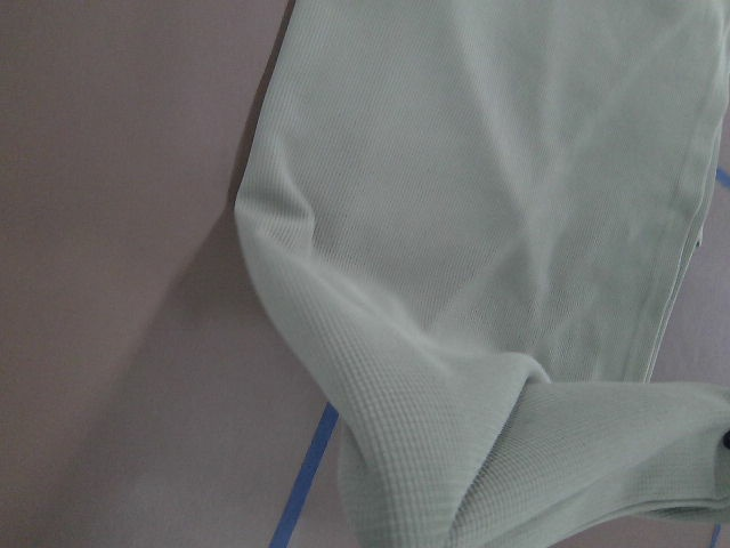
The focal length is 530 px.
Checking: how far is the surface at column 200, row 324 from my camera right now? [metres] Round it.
0.27 m

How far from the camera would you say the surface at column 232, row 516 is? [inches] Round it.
11 in

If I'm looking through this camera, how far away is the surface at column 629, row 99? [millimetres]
378 mm

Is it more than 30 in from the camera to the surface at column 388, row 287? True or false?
False

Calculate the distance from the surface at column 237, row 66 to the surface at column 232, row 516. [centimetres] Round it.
24 cm

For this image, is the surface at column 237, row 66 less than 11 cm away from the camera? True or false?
False

